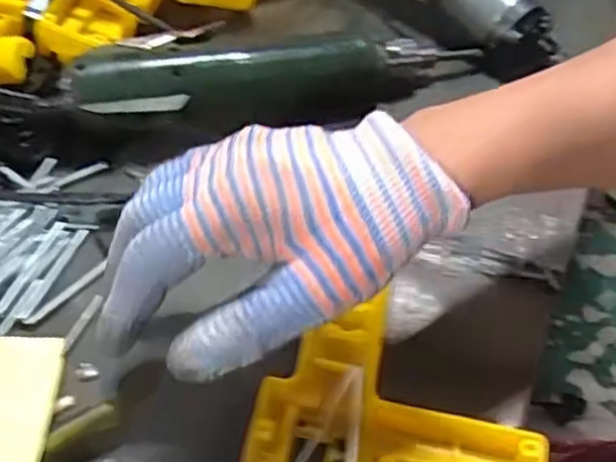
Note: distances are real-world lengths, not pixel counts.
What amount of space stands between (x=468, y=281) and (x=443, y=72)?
159 millimetres

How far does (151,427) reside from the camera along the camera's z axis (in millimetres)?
337

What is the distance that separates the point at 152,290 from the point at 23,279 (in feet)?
0.50

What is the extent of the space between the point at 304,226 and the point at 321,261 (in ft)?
0.04

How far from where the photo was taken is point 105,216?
39.7 centimetres

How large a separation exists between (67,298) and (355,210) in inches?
7.40

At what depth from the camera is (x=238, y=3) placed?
1.707 ft

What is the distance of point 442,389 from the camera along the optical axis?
1.170 feet

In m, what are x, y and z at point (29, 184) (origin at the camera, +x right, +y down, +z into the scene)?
(-0.162, -0.027, 0.425)

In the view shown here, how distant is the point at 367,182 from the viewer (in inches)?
10.50

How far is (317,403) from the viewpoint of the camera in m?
0.34

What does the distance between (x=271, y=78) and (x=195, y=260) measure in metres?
0.21

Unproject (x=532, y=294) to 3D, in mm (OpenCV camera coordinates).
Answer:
(113, 32, 393)

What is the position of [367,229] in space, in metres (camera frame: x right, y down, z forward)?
(0.020, -0.001, 0.264)

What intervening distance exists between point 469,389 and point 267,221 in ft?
0.50

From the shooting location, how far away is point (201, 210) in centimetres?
26.1

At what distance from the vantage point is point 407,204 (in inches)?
10.54

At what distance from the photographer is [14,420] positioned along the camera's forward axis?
0.32 meters
